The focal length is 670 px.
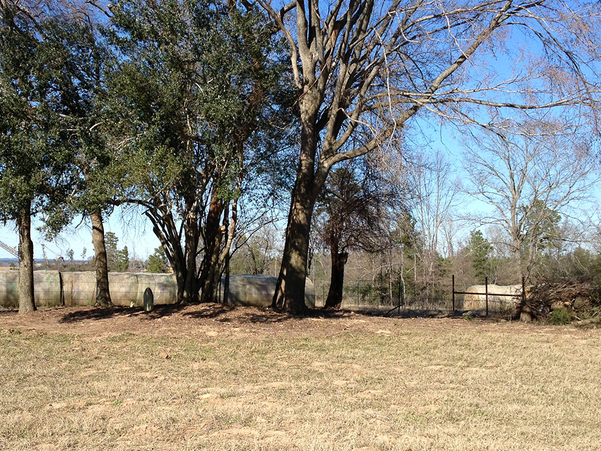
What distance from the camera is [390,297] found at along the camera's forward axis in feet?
111

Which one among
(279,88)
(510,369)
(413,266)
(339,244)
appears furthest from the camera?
(413,266)

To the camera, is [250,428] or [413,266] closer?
[250,428]

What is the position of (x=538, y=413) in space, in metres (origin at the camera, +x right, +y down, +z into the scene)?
(2.35, 1.86, 6.90)

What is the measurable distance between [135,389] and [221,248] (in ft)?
30.1

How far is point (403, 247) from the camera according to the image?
37687 millimetres

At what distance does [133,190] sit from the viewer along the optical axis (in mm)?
13051

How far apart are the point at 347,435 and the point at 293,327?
8244 mm

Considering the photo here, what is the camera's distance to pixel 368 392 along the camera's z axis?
7775 mm

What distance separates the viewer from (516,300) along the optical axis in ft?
68.2

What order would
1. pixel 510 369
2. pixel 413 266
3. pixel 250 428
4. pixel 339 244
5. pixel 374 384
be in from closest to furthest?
pixel 250 428, pixel 374 384, pixel 510 369, pixel 339 244, pixel 413 266

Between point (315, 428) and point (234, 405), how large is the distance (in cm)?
121

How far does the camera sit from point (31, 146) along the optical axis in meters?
13.1

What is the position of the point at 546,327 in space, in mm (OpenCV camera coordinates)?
(5892, 2463, 16735)

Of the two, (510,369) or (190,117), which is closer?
(510,369)

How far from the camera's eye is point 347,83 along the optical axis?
52.2 ft

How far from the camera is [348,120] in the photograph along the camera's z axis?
15212 mm

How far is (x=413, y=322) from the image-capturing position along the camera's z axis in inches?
637

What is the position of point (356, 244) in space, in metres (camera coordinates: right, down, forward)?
(1.89, 0.64, 23.13)

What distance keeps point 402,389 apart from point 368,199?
44.1ft

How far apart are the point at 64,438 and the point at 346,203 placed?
53.7 ft

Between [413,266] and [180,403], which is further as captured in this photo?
[413,266]

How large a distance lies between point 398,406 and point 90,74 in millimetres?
10793
